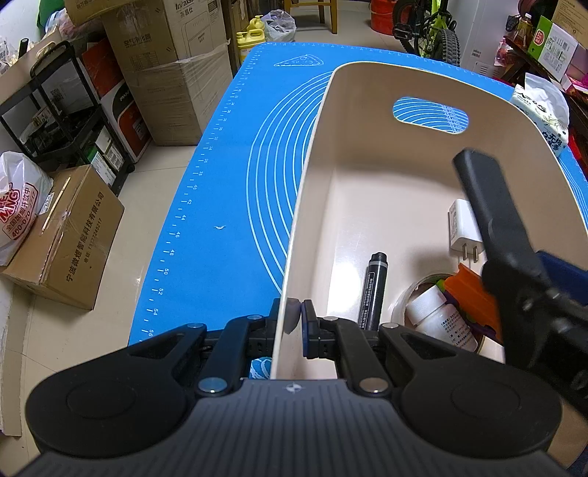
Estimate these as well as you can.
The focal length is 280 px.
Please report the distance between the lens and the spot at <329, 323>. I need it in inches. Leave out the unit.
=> 4.0
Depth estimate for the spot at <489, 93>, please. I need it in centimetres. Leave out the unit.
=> 17.9
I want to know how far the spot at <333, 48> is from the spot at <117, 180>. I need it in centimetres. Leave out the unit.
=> 85.9
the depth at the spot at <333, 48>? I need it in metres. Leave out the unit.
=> 0.444
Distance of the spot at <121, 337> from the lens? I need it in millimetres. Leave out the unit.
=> 624
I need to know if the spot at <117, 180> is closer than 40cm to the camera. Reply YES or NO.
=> NO.
